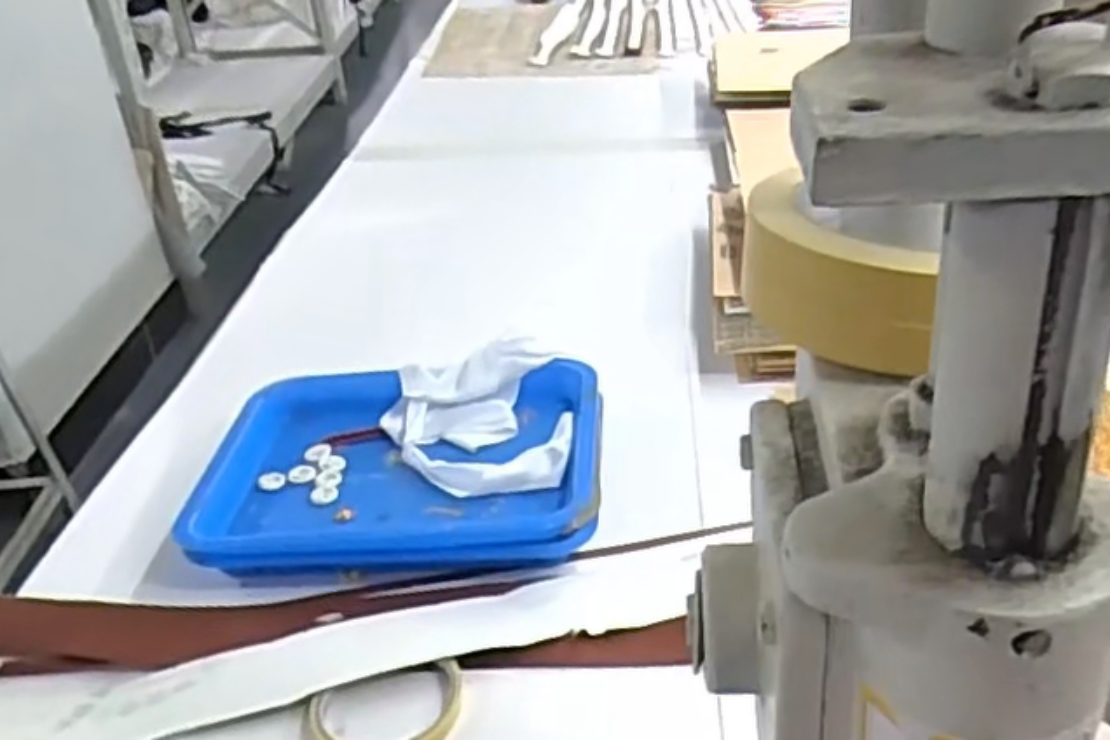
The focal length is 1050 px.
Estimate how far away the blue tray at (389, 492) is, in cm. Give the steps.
Opposite edges: (187, 497), (599, 475)
Real size ≈ 31.3 cm
Size in pixels = √((599 − 187)² + (497 − 475)²) = 413 px
Distance from the camera = focal length × real size / size in pixels = 1050 × 31.3 / 413 = 79.6 cm
